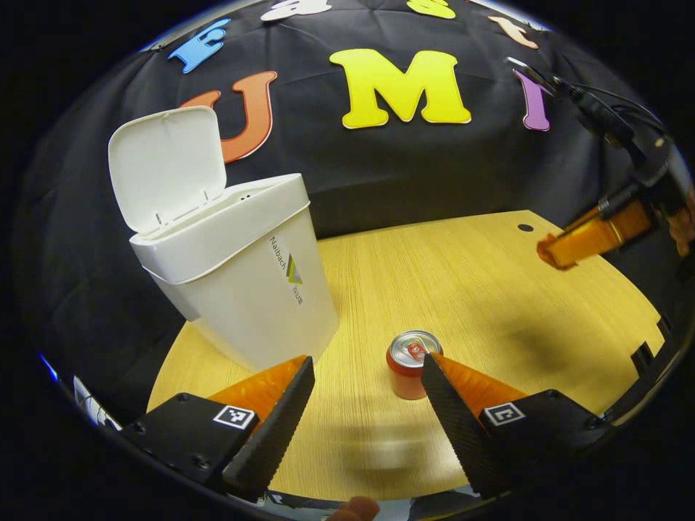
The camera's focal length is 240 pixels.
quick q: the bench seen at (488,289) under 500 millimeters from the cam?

Yes.

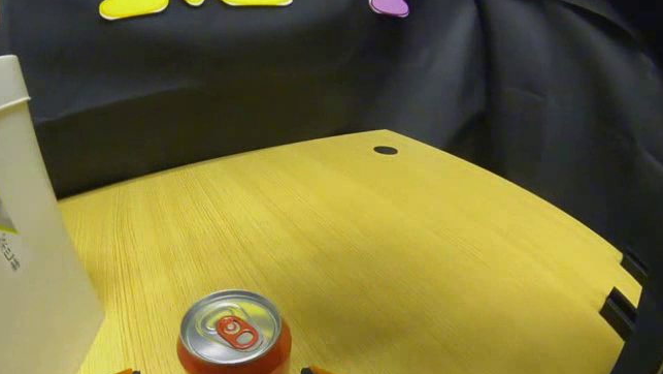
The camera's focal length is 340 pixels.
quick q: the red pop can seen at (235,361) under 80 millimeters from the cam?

No.

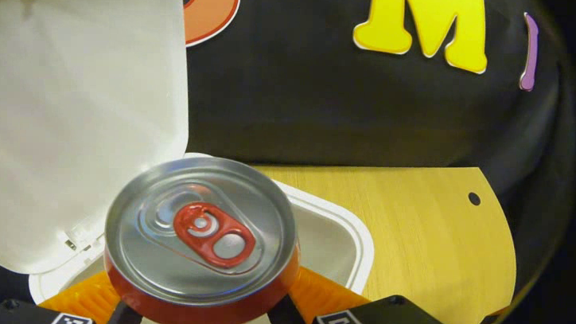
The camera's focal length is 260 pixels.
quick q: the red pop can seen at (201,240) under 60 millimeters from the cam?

No.

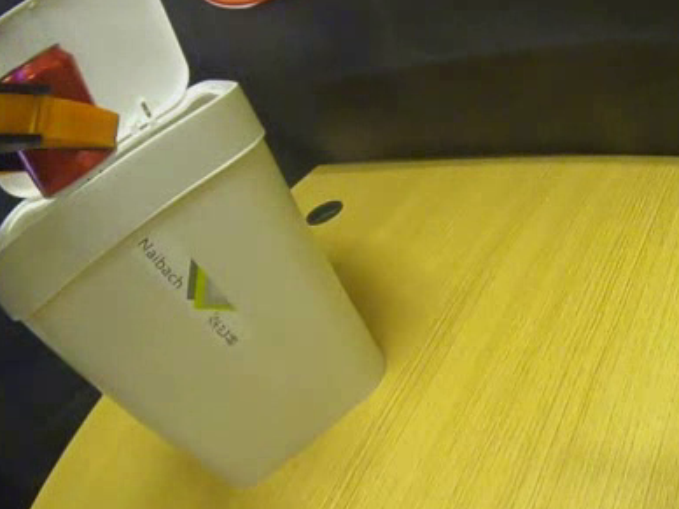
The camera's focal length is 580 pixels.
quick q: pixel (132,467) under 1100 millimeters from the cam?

Yes.

